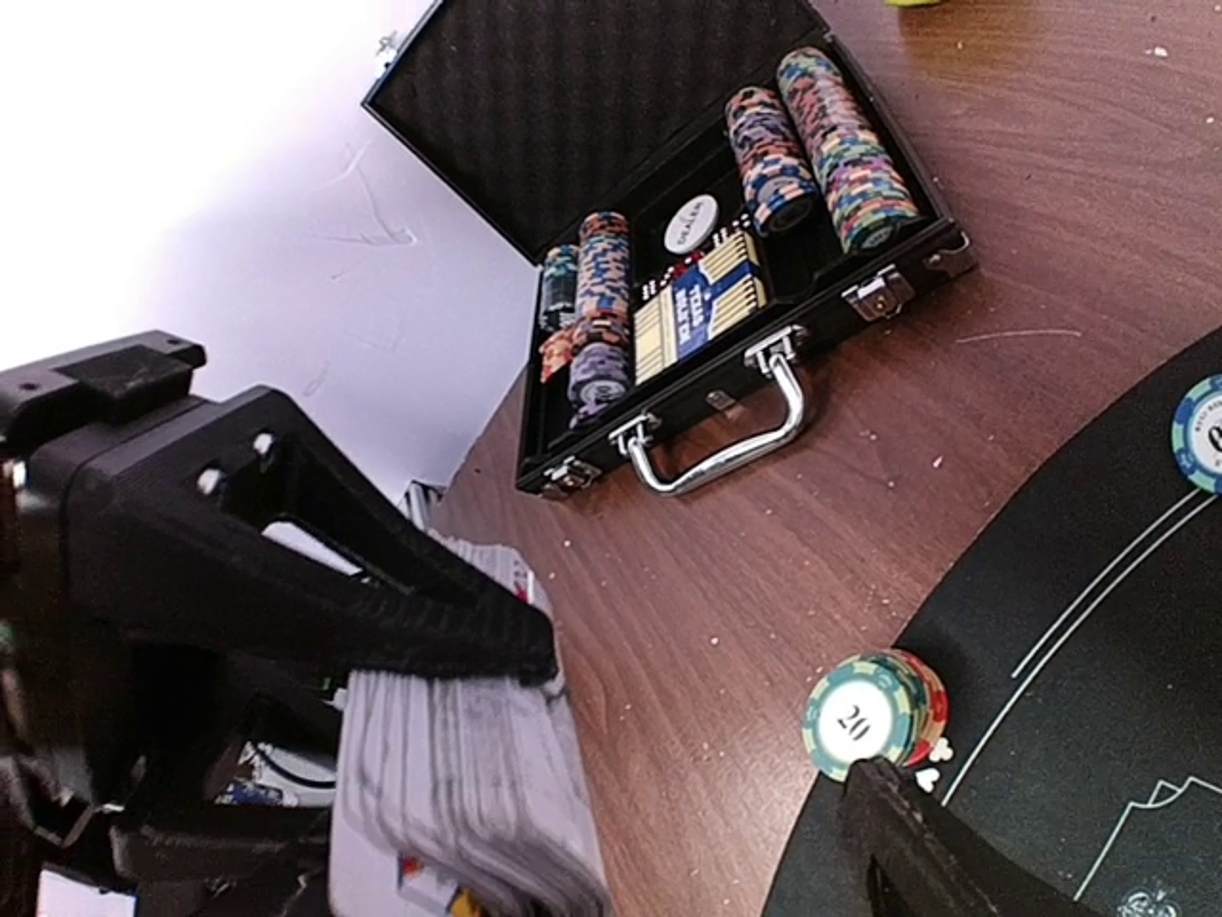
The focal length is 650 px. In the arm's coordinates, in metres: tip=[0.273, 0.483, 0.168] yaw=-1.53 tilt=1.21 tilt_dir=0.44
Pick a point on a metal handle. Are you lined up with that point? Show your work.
Metal handle: at (634, 438)
Where the gripper would land if lowered straight down: (630, 802)
Gap right in the image ≈ -0.116 m
Gap up in the image ≈ 0.201 m
Image right, in the arm's axes = (cos(yaw), sin(yaw)) = (cos(-1.53), sin(-1.53)) = (0.041, -0.999)
Image up, in the arm's axes = (-sin(yaw), cos(yaw)) = (0.999, 0.041)
Move = gap right × image right + gap up × image up = -0.116 × (0.041, -0.999) + 0.201 × (0.999, 0.041) = (0.196, 0.124) m
Goal = tip + move = (0.273, 0.483) + (0.196, 0.124) = (0.469, 0.607) m
Length of the move = √(0.196² + 0.124²) = 0.232 m
Lined up (within 0.02 m)? 0.232 ≥ 0.02, so no
